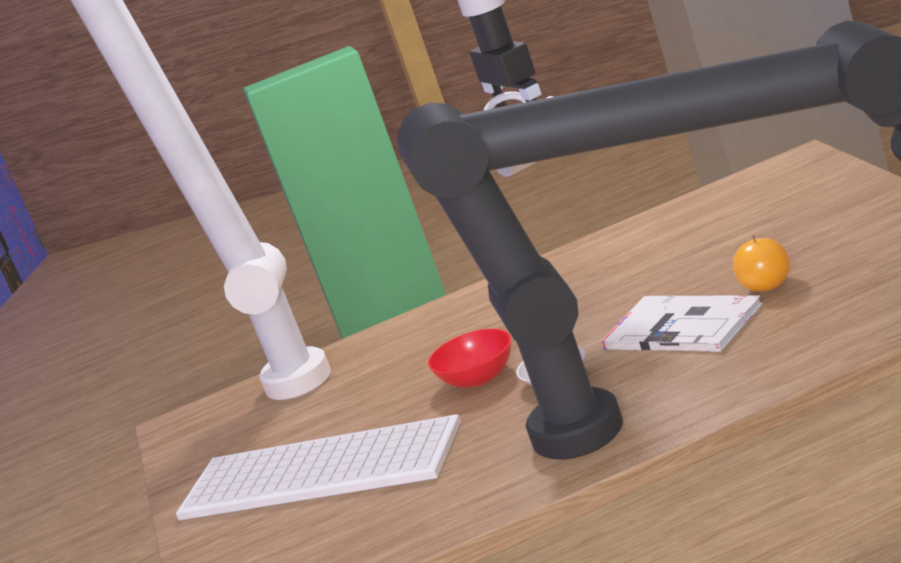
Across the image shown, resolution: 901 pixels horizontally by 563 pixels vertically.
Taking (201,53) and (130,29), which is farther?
(201,53)

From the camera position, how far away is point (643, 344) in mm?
2011

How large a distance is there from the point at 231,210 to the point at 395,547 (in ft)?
1.97

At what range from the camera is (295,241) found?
4.81 m

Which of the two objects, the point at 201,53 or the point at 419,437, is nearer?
the point at 419,437

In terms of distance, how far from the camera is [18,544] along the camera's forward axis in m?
3.52

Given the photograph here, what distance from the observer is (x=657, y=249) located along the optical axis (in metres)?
2.29

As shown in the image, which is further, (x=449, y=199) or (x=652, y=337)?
(x=652, y=337)

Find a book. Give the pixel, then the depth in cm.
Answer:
[682,323], 202.1 cm

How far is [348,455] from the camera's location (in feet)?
6.50

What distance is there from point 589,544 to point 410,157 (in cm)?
128.0

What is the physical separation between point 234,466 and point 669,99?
77.4 centimetres

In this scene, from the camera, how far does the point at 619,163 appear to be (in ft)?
14.74

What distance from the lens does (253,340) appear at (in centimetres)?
417.8

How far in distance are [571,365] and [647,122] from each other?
0.30 m

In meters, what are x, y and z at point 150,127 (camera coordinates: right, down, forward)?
(-0.400, -0.206, 2.106)

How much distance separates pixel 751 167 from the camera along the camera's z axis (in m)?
2.46

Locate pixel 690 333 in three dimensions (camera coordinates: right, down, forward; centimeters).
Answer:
(30.3, 6.5, 198.8)

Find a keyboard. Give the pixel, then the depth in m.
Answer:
(322, 468), 1.972 m
